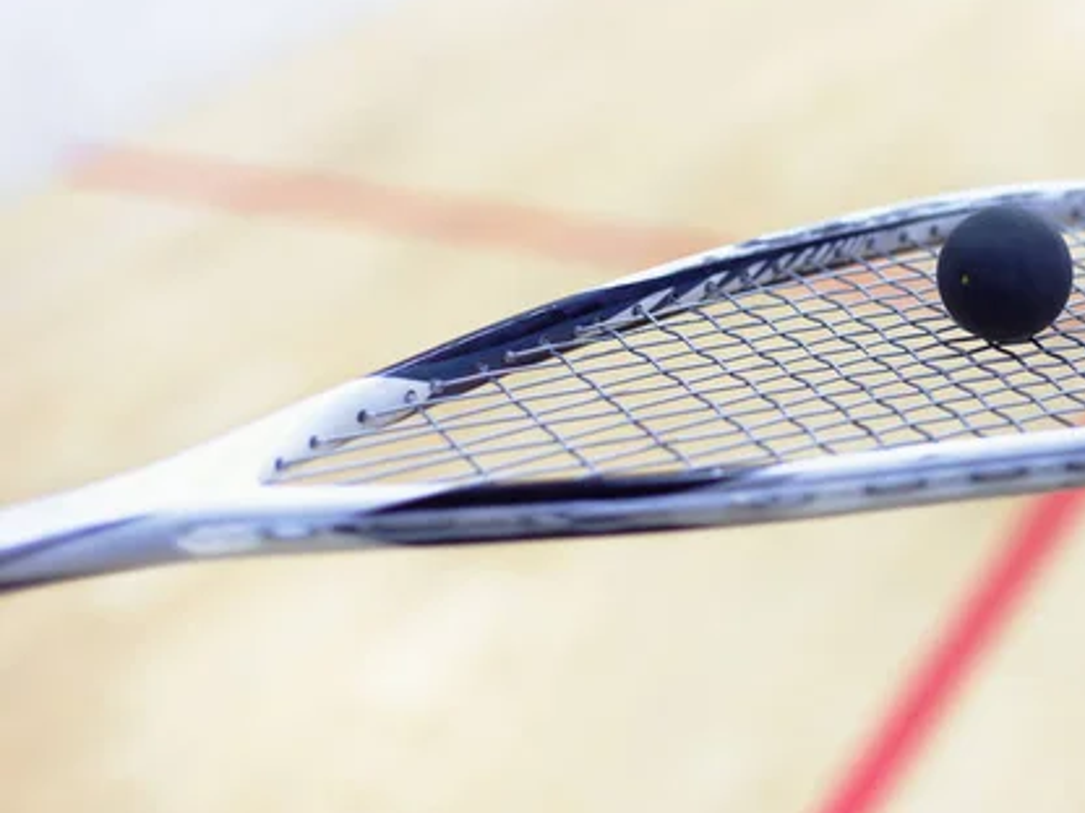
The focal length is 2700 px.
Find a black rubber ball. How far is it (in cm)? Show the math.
Location: (1005, 274)
Opposite edges: (979, 334), (1031, 212)
Span in the image = sqrt((1031 - 979)^2 + (334 - 212)^2) = 133 px
Actual span: about 3.9 cm
Distance = focal length * actual span / span in the image = 2700 * 3.9 / 133 = 79.2 cm
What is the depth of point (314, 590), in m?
1.021
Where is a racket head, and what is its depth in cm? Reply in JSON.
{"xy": [916, 381], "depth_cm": 79.1}
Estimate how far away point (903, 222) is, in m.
0.830
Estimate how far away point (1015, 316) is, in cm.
78.2
